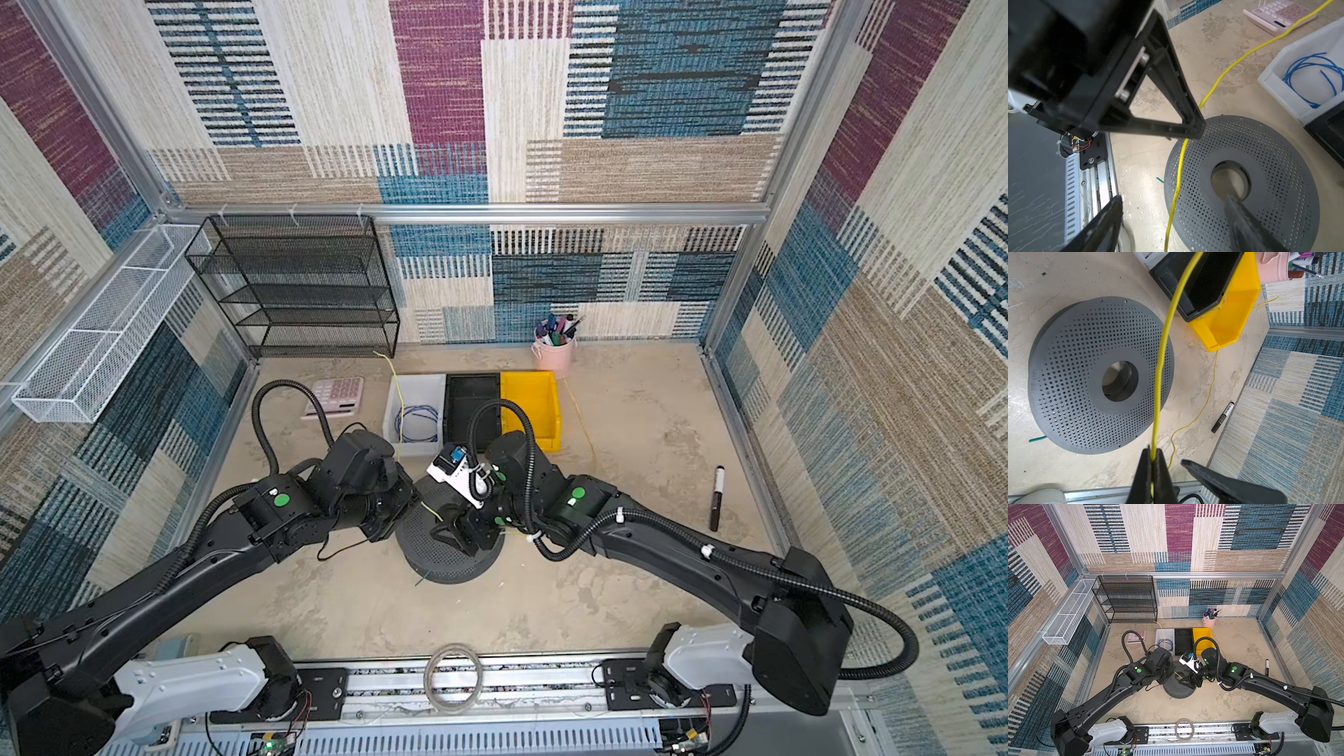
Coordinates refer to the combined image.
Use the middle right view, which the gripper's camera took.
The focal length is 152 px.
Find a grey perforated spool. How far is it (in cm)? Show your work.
Location: (1076, 371)
Edge pixels: (1083, 454), (1100, 297)
Size in the image = sqrt((1100 - 1083)**2 + (454 - 297)**2) = 158 px
Actual size ~ 18.2 cm
Depth = focal length * actual size / size in the image = 152 * 18.2 / 158 = 17.5 cm
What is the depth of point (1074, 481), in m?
0.276
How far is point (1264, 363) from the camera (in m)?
0.710
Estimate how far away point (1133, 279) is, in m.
0.250
